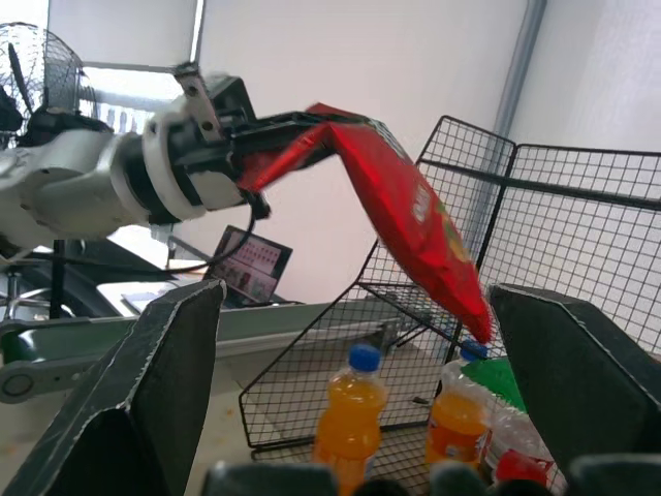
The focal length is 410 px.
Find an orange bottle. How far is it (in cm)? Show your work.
Position in the image: (347, 441)
Edges: (324, 413), (379, 426)
Span in pixels = sqrt((379 - 324)^2 + (426 - 413)^2) = 57 px
True span: about 5.0 cm
Distance = focal length * true span / span in pixels = 410 * 5.0 / 57 = 36.0 cm
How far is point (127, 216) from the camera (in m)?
0.260
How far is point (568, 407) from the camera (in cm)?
7.4
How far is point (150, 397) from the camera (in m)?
0.062
